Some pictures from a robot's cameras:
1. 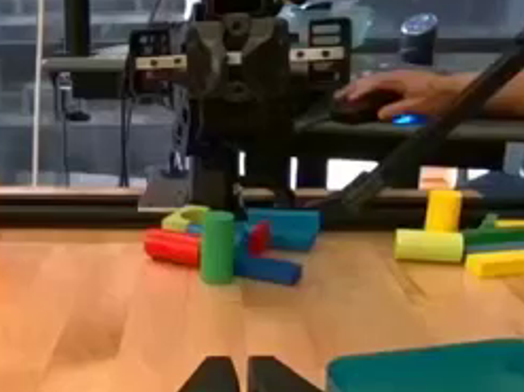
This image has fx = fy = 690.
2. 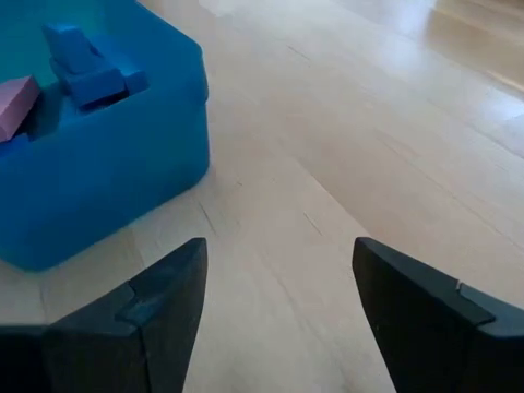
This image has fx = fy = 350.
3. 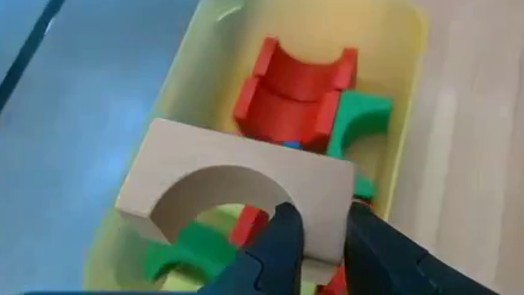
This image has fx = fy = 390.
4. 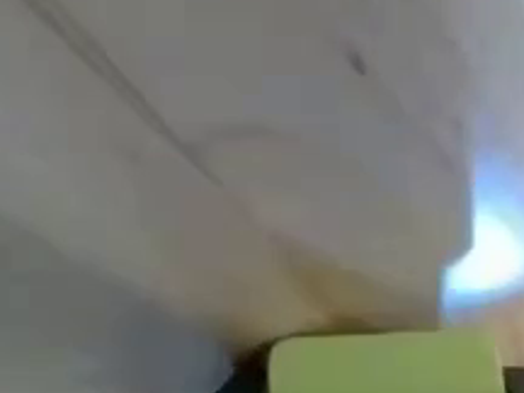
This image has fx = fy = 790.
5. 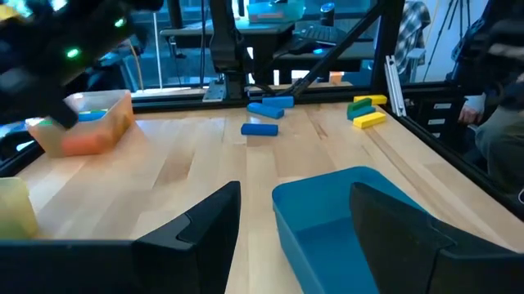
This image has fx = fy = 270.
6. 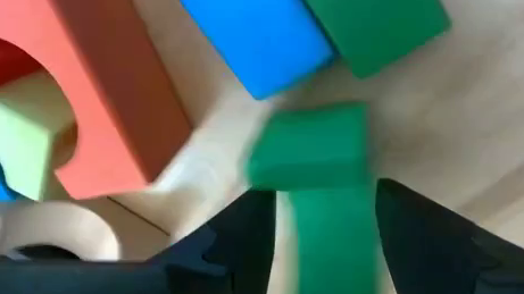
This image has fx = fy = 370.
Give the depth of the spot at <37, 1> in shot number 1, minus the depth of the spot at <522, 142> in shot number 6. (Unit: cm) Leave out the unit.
296.6
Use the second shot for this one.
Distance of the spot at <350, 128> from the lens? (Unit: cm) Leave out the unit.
21.1
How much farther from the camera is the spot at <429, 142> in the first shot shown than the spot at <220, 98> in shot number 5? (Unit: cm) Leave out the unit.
13.9
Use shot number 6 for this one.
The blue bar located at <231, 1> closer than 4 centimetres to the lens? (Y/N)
N.
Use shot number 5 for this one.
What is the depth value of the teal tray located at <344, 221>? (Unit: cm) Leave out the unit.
32.3
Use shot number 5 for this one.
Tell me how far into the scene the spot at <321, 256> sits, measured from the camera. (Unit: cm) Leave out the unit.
28.0
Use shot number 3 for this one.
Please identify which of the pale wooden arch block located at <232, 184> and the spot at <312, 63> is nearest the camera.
pale wooden arch block located at <232, 184>
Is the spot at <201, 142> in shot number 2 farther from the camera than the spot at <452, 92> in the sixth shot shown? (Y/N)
Y.
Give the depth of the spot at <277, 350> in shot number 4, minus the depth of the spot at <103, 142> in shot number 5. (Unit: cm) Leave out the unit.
-39.2
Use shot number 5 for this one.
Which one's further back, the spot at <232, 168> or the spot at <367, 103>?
spot at <367, 103>
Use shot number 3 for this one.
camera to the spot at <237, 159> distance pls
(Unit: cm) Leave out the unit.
10.8
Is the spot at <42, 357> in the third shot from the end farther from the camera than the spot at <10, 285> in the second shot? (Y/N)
N.
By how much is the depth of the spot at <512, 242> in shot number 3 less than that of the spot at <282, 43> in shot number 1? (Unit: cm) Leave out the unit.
34.2
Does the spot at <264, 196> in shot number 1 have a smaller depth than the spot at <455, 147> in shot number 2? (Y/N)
N.
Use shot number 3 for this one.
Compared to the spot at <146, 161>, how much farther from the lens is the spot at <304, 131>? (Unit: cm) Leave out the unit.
11.7
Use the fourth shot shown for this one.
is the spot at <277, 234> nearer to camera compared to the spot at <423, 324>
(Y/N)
Y.
